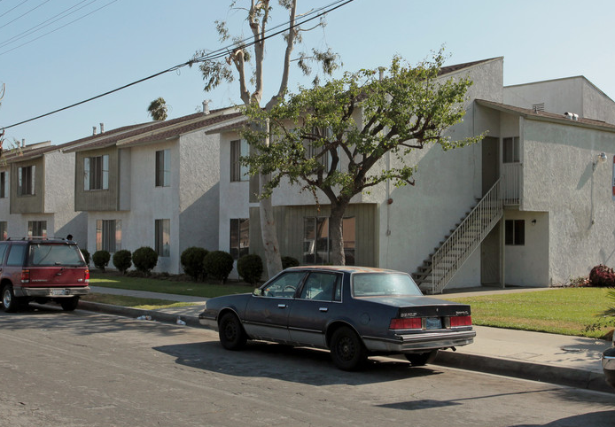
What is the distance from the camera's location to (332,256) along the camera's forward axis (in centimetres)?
1905

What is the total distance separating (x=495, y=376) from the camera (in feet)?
36.1

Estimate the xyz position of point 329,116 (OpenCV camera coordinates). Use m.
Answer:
(0.48, -2.16, 17.14)

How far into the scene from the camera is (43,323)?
16.1m

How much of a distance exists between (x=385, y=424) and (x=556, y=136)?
21.0 meters

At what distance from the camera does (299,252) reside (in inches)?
1031

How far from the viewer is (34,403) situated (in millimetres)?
8210

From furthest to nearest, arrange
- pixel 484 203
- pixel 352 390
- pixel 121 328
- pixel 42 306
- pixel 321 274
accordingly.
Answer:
pixel 484 203 > pixel 42 306 > pixel 121 328 > pixel 321 274 > pixel 352 390

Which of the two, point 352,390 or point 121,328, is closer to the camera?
point 352,390

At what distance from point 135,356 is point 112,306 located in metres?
7.72

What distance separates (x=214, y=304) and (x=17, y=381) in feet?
13.5

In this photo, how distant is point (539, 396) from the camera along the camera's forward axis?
9.49 meters

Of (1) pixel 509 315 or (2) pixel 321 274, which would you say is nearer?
(2) pixel 321 274

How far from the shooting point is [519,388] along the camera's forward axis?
10.0 meters

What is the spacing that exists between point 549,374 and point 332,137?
9.49m

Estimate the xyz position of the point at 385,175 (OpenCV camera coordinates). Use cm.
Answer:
(184, -89, 1817)

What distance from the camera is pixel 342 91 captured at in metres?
18.2

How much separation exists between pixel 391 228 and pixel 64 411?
16.5 m

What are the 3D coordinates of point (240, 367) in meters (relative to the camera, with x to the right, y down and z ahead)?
(-0.95, 2.17, 10.96)

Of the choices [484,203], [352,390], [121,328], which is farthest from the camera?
[484,203]

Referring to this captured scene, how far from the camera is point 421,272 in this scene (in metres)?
24.5

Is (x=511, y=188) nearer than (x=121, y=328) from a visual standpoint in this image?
No

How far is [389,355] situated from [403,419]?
3.02 metres
